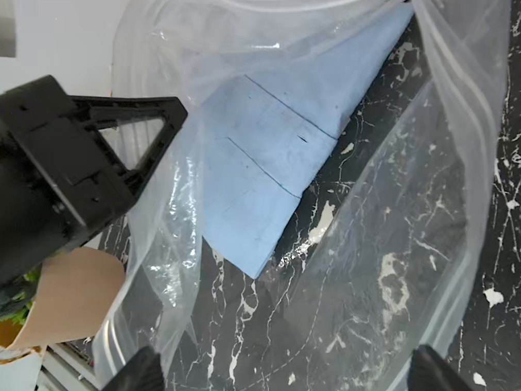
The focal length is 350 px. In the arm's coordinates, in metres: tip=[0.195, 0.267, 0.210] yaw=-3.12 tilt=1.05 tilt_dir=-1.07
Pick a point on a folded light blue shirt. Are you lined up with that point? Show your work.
Folded light blue shirt: at (277, 141)
Where the gripper would land, going straight down: (469, 344)
Error right in the picture ~ -0.127 m
Error up in the picture ~ 0.162 m
Picture right, in the arm's axes = (cos(yaw), sin(yaw)) = (cos(-3.12), sin(-3.12)) = (-1.000, -0.022)
Picture up, in the arm's axes = (-sin(yaw), cos(yaw)) = (0.022, -1.000)
Move = error right * picture right + error up * picture up = -0.127 * (-1.000, -0.022) + 0.162 * (0.022, -1.000) = (0.131, -0.159) m
Target = tip + move = (0.195, 0.267) + (0.131, -0.159) = (0.326, 0.108) m
Length of the move = sqrt(0.131**2 + (-0.159)**2) = 0.206 m
Lined up (within 0.02 m)? 0.206 >= 0.02, so no
